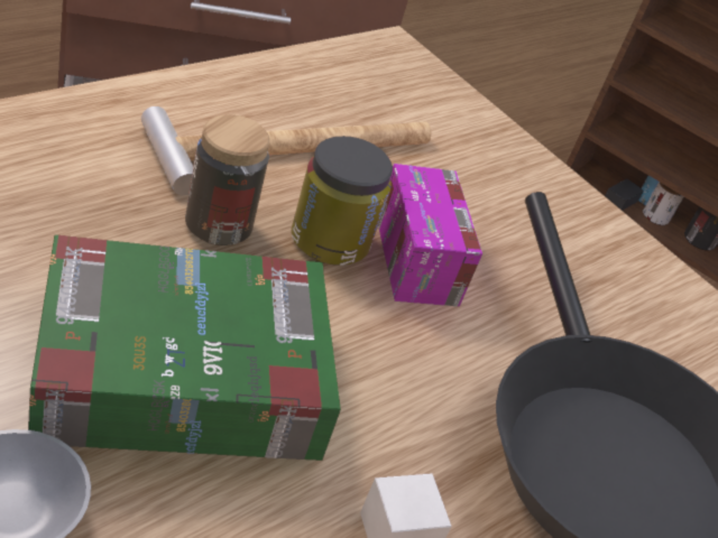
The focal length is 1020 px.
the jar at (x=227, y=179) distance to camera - 34.9 inches
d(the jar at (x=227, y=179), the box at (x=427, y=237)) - 7.3 inches
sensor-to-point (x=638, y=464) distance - 34.0 inches
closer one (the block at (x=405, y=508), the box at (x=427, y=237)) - the block
